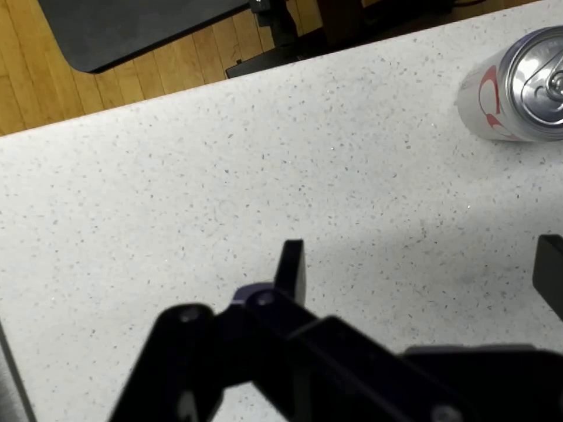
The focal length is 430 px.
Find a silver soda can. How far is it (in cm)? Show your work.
Position in the image: (538, 94)
Endpoints: (537, 30), (537, 140)
Size in pixels = 140 − 30 = 110 px
Actual size ≈ 5.3 cm
Depth = focal length × actual size / size in pixels = 430 × 5.3 / 110 = 20.7 cm
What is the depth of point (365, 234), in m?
0.330
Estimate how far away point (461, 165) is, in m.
0.319
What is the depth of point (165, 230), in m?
0.335
